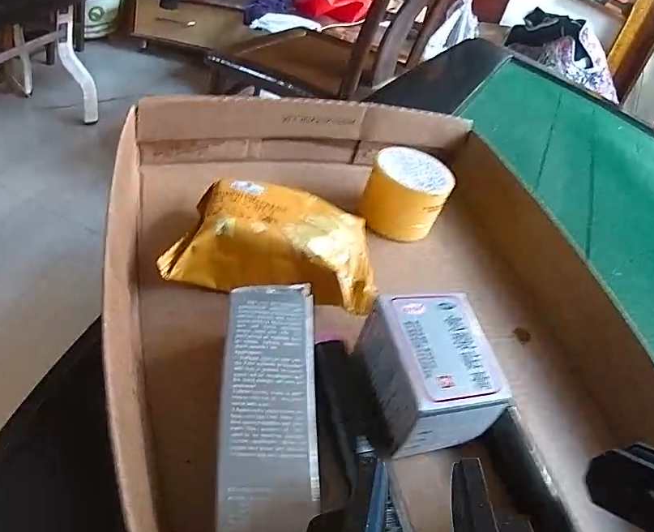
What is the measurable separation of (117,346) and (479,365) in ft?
0.37

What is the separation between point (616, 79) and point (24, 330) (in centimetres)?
236.8

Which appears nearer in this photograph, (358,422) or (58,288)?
(358,422)

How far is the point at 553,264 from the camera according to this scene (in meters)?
0.24

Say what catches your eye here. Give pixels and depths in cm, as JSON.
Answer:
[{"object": "tape roll", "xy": [408, 191], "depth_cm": 23.0}, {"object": "cardboard box", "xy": [125, 312], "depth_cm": 16.2}, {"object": "long silver box", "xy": [266, 418], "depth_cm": 13.3}, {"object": "yellow packet", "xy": [270, 231], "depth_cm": 18.7}, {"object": "grey carton", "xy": [432, 370], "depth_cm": 14.7}]

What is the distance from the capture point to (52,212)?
1.39 m

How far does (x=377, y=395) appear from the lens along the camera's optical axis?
0.16 m

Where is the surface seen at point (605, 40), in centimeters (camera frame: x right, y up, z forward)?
(118.1, 109.5, 185.3)

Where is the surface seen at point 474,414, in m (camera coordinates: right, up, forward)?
(0.045, -0.046, 0.145)

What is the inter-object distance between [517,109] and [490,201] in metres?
0.26

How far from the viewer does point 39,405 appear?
0.17 meters

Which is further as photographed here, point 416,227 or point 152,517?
point 416,227

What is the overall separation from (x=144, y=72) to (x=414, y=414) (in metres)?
2.45

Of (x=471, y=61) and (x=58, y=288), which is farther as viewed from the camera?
(x=58, y=288)

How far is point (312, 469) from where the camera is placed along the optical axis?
123 mm

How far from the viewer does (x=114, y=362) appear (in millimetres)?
135

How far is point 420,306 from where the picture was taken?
0.541ft

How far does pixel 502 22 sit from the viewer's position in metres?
2.03
